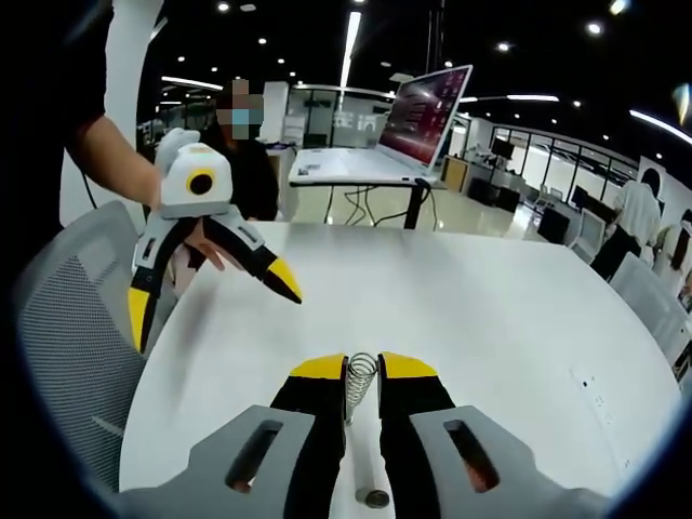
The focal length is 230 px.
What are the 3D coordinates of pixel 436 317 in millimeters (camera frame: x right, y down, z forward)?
(114, 88, 302)

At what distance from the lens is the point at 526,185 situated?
13.851 ft

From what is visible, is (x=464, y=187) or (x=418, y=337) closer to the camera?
(x=418, y=337)

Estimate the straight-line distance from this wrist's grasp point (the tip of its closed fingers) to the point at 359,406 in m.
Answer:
0.100

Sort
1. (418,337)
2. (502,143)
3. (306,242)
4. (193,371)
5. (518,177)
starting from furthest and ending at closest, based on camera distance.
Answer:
(518,177) > (502,143) > (306,242) > (418,337) > (193,371)

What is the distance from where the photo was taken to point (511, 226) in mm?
3341

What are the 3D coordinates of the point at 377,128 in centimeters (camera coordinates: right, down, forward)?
(55.5, -313.5, 504.0)

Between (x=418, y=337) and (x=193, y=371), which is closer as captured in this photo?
(x=193, y=371)

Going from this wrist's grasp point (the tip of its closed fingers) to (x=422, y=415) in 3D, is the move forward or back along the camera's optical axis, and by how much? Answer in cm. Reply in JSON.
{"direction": "back", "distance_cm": 7.1}

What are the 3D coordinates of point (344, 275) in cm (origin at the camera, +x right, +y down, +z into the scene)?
(-1.8, 3.2, 36.6)

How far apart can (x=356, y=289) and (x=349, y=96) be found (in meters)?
5.876

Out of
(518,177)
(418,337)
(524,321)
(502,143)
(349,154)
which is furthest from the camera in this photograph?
(518,177)

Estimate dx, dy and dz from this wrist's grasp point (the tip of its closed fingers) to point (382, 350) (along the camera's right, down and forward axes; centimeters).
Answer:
(2.7, 4.8, 12.0)

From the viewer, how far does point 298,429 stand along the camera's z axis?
4.8 centimetres

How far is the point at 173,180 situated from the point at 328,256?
0.298 meters

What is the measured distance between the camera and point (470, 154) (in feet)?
14.580

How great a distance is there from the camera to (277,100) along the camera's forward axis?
179.19 inches

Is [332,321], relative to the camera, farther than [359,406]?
Yes

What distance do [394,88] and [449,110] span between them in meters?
5.779

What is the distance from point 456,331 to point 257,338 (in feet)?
0.838

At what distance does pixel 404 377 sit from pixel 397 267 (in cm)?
32.7

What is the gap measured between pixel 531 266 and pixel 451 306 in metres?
0.353

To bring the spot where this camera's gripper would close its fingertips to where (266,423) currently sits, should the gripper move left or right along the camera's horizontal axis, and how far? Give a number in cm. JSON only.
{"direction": "left", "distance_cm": 3.0}

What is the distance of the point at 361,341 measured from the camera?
10.08 inches

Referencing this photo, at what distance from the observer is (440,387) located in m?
0.071

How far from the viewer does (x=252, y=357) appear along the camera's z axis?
8.36 inches

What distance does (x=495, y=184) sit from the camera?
4.088 meters
